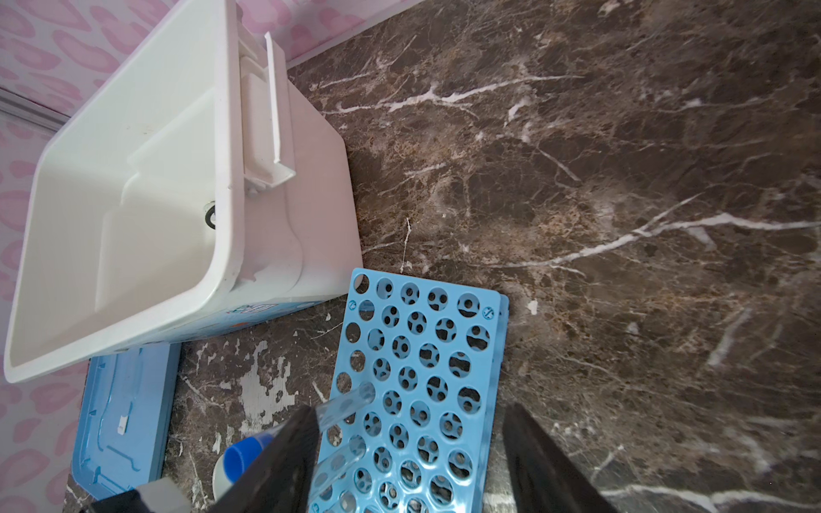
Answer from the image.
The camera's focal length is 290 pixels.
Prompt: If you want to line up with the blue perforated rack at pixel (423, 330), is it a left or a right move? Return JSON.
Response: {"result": "right"}

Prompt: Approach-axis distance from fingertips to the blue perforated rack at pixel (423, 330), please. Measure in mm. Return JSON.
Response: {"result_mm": 118}

